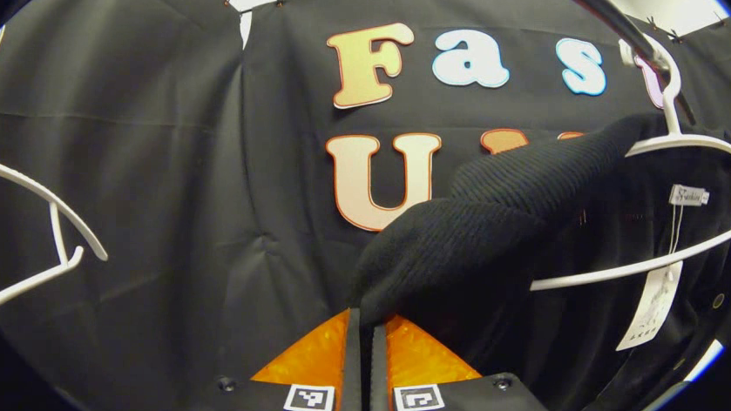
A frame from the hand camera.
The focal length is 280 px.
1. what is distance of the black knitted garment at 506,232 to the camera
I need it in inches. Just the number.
4.8
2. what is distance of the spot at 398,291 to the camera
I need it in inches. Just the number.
5.0
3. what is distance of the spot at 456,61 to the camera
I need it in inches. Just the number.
26.3
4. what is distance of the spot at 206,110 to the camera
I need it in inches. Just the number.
26.3
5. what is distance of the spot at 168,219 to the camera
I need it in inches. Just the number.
20.9
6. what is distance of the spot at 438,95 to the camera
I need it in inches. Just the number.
27.1
